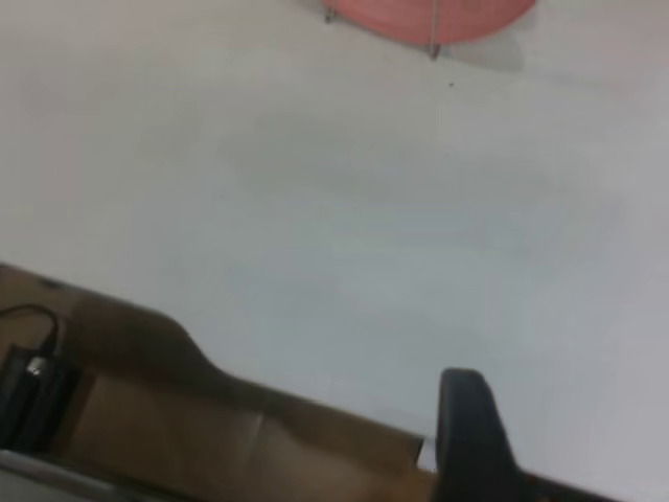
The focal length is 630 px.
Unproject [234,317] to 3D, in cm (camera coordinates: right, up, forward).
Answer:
(-6.2, -4.0, 41.9)

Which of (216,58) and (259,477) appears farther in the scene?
(259,477)

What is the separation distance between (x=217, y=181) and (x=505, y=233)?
202 mm

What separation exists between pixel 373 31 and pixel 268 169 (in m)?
0.14

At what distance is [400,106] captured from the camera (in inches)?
18.27

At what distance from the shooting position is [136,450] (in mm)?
1271

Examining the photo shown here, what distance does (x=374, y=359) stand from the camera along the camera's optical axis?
412mm

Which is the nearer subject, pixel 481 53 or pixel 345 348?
pixel 345 348

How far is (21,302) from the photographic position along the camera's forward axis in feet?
4.47

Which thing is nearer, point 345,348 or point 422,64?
point 345,348

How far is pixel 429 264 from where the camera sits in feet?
1.41

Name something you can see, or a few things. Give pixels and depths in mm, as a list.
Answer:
- black box (26,392): 1234 mm

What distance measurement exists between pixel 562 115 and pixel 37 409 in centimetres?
113.5

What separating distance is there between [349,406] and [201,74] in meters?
0.26

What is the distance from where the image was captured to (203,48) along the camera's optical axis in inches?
18.79

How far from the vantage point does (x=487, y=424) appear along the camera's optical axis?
0.334ft

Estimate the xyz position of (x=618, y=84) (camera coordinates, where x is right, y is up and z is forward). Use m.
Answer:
(0.211, 0.126, 0.470)

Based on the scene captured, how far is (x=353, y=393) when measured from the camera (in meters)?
0.41
